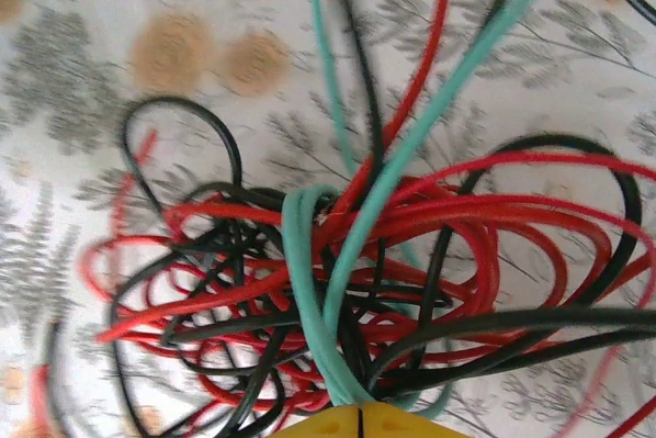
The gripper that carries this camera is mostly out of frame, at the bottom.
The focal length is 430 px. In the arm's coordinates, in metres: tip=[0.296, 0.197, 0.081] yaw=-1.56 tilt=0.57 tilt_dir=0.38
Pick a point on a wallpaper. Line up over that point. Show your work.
Wallpaper: pixel (584, 69)
Where the gripper would land: (382, 395)
Gap right in the image ≈ 0.070 m
Gap up in the image ≈ 0.108 m
Image right, in the arm's axes = (cos(yaw), sin(yaw)) = (cos(-1.56), sin(-1.56)) = (0.011, -1.000)
Image up, in the arm's axes = (-sin(yaw), cos(yaw)) = (1.000, 0.011)
Move = gap right · image right + gap up · image up = 0.070 · (0.011, -1.000) + 0.108 · (1.000, 0.011) = (0.109, -0.069) m
Target = tip + move = (0.296, 0.197) + (0.109, -0.069) = (0.405, 0.128) m
Distance to move = √(0.109² + (-0.069)²) = 0.129 m
Already lined up (within 0.02 m)? 0.129 ≥ 0.02, so no
